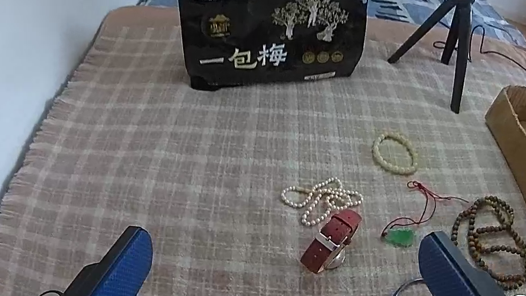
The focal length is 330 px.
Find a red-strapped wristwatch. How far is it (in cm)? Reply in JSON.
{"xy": [335, 235], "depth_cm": 24.7}
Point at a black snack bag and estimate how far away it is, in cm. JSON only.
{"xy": [249, 31], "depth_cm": 38.7}
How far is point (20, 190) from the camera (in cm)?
28.8
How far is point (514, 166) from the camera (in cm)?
35.5
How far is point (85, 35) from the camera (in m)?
0.47
